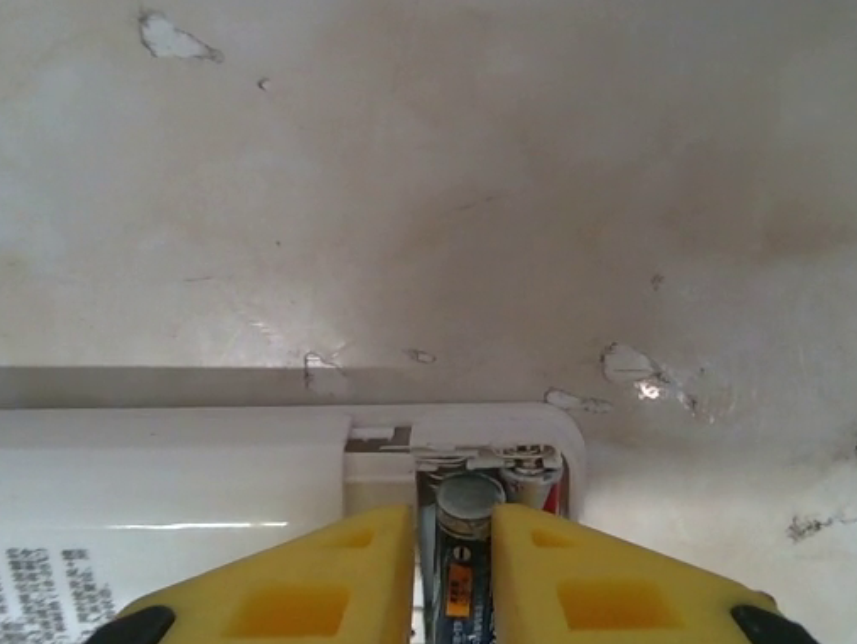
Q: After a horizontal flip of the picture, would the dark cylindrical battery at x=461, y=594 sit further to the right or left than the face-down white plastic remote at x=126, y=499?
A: left
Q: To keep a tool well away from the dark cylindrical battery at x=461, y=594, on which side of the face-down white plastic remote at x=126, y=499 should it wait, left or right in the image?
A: left
